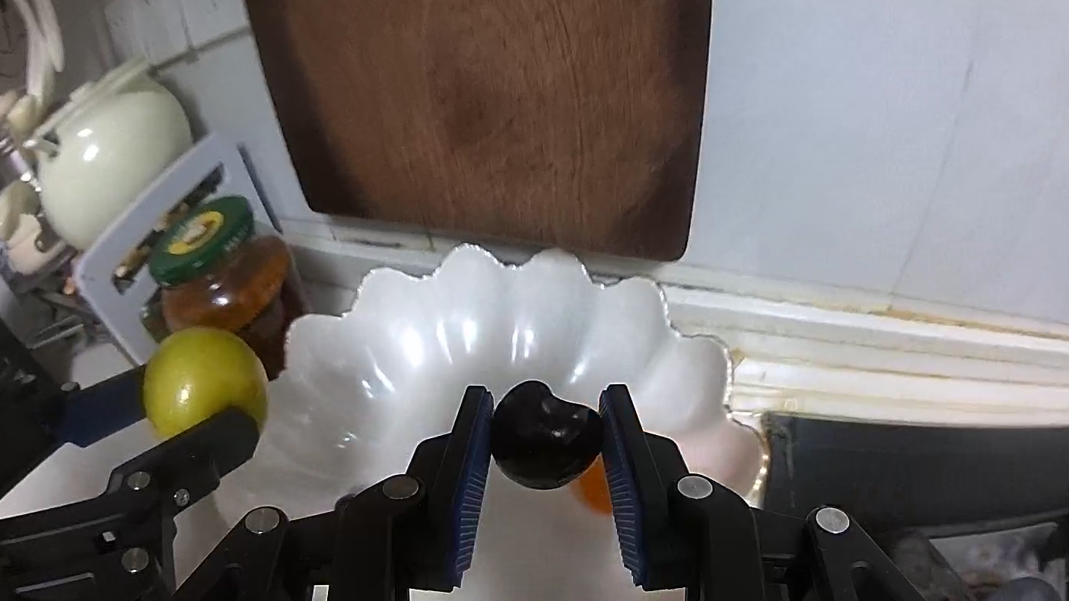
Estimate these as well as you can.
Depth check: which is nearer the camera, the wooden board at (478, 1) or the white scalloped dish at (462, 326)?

the wooden board

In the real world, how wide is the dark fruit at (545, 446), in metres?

0.028 m

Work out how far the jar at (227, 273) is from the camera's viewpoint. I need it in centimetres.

23.1 cm

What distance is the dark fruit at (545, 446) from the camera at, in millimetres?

107 mm

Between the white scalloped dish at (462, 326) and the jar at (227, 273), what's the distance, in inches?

6.2 in

